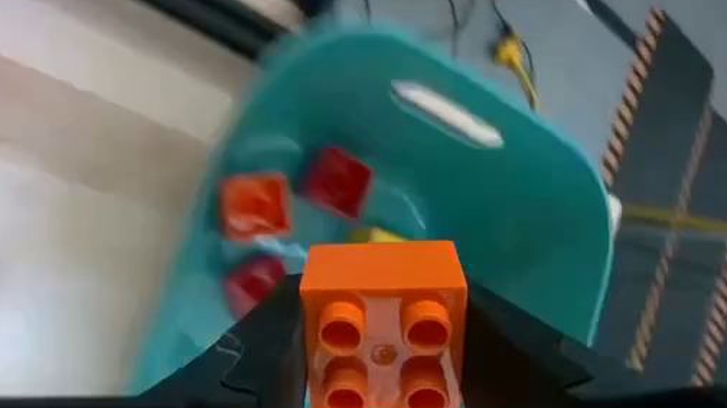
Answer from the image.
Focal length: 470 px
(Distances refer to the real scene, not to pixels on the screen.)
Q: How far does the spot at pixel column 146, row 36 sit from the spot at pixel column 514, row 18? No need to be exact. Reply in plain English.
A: Measured point to point, the spot at pixel column 514, row 18 and the spot at pixel column 146, row 36 are 1.5 m apart.
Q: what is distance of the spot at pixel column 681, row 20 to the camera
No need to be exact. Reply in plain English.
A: The range from the camera to the spot at pixel column 681, row 20 is 2.0 m.
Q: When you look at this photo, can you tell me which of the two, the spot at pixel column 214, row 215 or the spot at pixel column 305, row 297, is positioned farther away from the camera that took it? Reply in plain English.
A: Comparing the spot at pixel column 214, row 215 with the spot at pixel column 305, row 297, the object at greater depth is the spot at pixel column 214, row 215.
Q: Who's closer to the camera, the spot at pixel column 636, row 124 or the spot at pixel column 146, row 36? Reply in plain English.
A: Between the spot at pixel column 146, row 36 and the spot at pixel column 636, row 124, the nearer to the camera turns out to be the spot at pixel column 146, row 36.
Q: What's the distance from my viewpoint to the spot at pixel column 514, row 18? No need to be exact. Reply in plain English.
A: The spot at pixel column 514, row 18 has a depth from the camera of 1.5 m.
